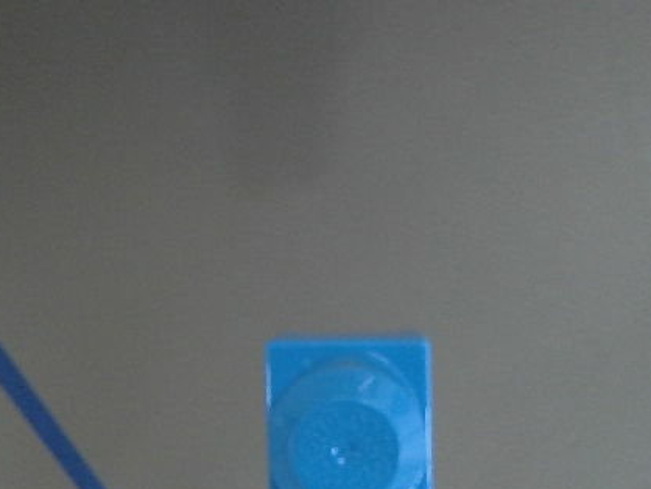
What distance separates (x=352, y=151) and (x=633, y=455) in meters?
0.207

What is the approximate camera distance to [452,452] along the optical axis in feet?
1.057

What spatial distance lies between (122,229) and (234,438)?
102 mm

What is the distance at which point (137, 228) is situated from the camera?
0.259 m

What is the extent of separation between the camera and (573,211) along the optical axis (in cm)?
28.8

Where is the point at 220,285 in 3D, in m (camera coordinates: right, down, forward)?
(-0.040, 0.016, 0.273)

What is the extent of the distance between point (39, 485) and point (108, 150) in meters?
0.145

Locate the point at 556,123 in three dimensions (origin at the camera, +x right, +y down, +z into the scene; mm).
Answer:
(85, -44, 274)

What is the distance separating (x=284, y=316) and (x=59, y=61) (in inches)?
4.77

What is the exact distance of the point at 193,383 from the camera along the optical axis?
0.285 metres

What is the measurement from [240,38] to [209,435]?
15.7 centimetres

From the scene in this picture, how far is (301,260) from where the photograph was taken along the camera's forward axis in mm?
276

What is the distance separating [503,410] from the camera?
0.318 metres

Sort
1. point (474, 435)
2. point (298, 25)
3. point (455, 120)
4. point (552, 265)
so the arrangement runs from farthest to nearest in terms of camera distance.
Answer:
point (474, 435)
point (552, 265)
point (455, 120)
point (298, 25)

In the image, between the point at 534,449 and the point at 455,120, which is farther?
the point at 534,449

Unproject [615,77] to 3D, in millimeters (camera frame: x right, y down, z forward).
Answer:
(106, -61, 272)

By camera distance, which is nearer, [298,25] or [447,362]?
[298,25]

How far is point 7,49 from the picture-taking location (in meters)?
0.233

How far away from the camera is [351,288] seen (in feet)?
0.929

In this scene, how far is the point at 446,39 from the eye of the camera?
0.257m

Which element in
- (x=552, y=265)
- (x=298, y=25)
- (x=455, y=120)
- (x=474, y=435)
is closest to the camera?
(x=298, y=25)

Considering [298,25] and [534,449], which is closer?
[298,25]

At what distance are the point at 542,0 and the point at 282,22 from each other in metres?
0.090
